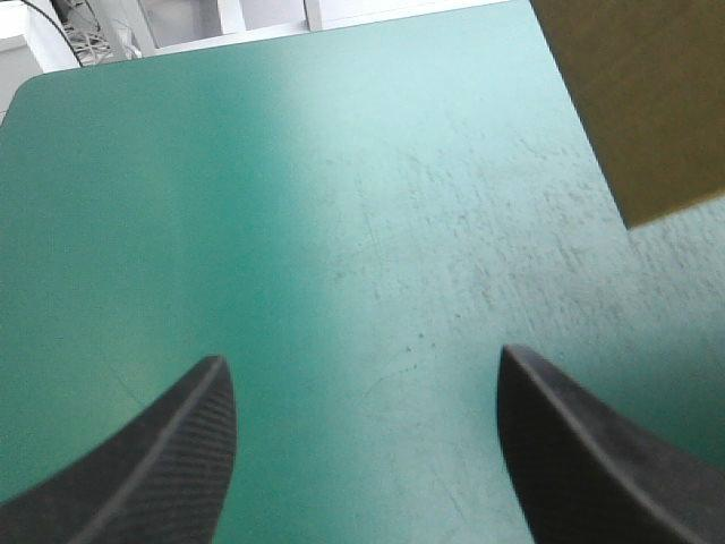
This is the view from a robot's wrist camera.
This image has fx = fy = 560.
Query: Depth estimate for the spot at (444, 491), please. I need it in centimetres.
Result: The camera is 30.9 centimetres from the spot at (444, 491).
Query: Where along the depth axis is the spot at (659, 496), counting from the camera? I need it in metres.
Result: About 0.065 metres from the camera.
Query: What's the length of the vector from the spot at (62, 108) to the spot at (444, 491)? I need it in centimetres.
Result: It's about 52.6 centimetres.
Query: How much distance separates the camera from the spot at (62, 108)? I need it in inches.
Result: It's roughly 23.0 inches from the lens.
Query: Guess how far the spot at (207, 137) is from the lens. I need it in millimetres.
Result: Around 537 millimetres.
